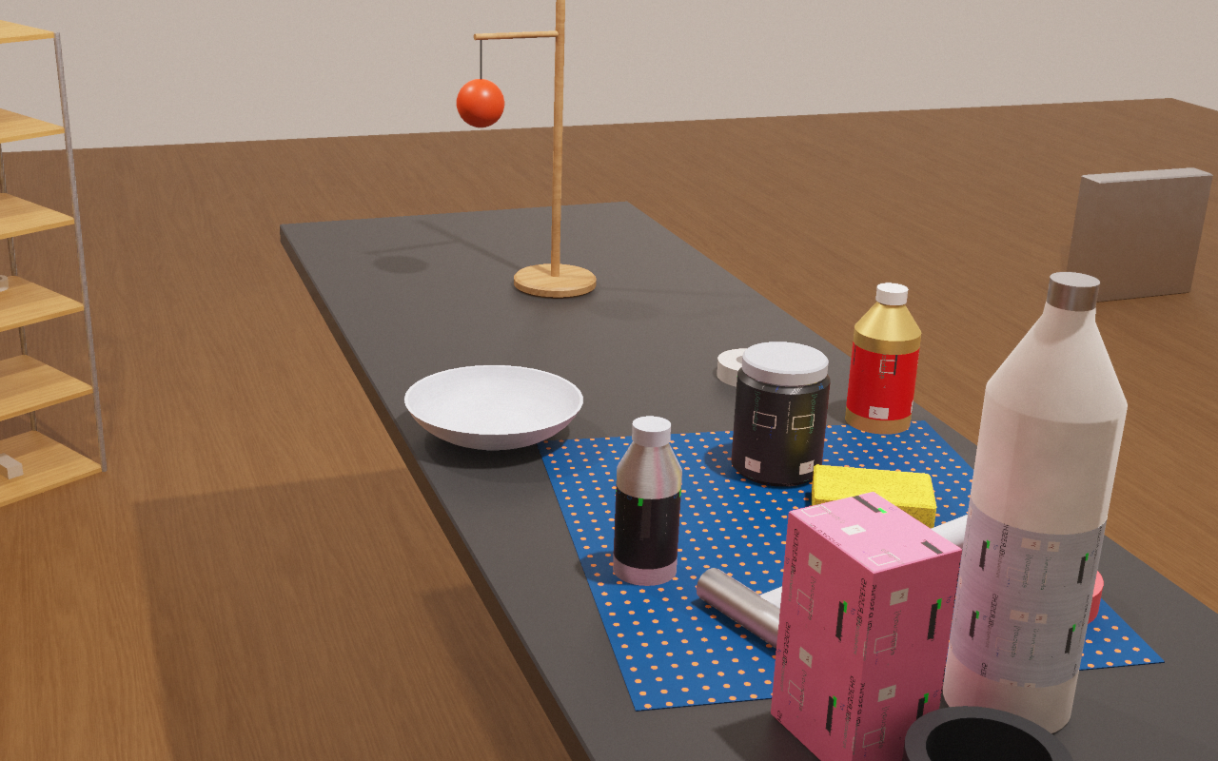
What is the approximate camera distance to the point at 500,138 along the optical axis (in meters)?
5.626

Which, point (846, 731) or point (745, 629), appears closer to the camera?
point (846, 731)

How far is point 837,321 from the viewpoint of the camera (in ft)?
12.332

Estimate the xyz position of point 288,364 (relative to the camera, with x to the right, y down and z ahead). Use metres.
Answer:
(-0.747, -0.037, 3.352)

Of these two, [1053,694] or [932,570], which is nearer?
[932,570]

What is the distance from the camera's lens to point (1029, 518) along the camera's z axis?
3.000ft

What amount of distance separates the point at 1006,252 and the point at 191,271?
2410mm

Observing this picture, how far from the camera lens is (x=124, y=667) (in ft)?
7.175

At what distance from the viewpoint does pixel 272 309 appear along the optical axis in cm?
370.1

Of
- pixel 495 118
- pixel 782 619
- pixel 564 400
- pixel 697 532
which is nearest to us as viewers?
pixel 782 619

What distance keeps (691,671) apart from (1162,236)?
3.343m

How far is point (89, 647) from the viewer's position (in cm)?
223.4

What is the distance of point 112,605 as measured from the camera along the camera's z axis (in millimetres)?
2350

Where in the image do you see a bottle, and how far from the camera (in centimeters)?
(647, 506), 111.6 centimeters

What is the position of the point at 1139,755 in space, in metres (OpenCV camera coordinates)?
(0.354, 0.251, 0.959)

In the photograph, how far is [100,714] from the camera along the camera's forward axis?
207.4cm

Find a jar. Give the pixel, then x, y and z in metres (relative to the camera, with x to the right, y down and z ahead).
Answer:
(780, 413), at (0.153, 0.029, 1.283)

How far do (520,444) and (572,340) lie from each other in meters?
0.338

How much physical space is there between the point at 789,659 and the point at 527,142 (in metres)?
4.777
